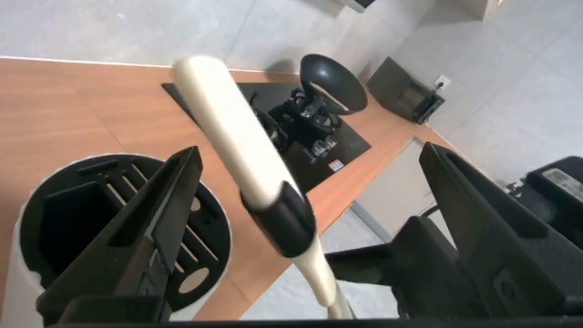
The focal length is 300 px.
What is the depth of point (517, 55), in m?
1.606
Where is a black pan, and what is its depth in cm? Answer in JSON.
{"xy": [331, 83], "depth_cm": 108.1}
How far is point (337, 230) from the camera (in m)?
1.985
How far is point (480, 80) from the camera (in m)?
1.724
